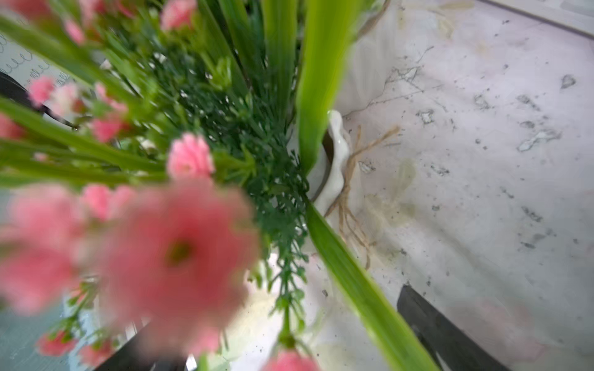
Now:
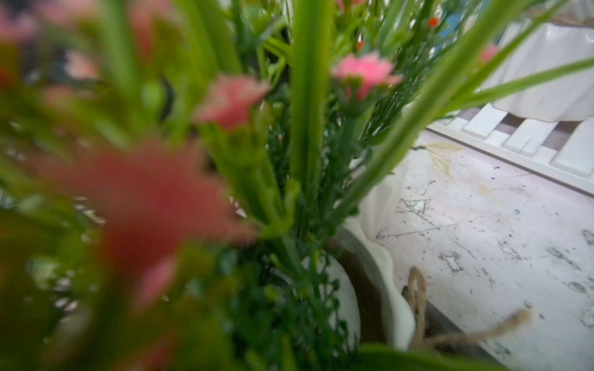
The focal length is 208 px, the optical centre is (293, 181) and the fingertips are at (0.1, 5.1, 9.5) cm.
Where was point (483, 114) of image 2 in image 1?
out of view
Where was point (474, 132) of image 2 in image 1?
out of view
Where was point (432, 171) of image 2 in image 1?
[434, 36]
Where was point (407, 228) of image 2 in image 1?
[395, 94]
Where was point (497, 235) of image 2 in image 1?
[476, 90]
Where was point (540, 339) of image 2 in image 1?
[476, 161]
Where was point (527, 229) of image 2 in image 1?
[507, 82]
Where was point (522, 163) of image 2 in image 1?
[534, 11]
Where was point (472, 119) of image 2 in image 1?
out of view
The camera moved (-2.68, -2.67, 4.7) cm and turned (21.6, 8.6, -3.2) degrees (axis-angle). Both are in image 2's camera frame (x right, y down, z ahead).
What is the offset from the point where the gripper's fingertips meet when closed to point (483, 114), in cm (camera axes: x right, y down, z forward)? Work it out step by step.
Match in image 1: out of view, so can't triangulate
Depth by eye ≈ 20.0 cm
Right of the camera ≈ 18.3 cm
Down from the camera ≈ -6.0 cm
From the fingertips = (right, down, depth) - fingertips = (18.3, -6.0, 20.0) - (0.1, 5.1, 9.5) = (18.2, -11.1, 10.5) cm
Is that point where the fingertips would close? no
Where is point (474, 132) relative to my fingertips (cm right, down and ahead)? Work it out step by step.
Match in image 1: out of view, so can't triangulate
Depth by eye ≈ 18.8 cm
Right of the camera ≈ 16.4 cm
Down from the camera ≈ -4.2 cm
From the fingertips = (right, down, depth) - fingertips = (16.4, -4.2, 18.8) - (0.1, 5.1, 9.5) = (16.3, -9.3, 9.3) cm
Is that point where the fingertips would close? no
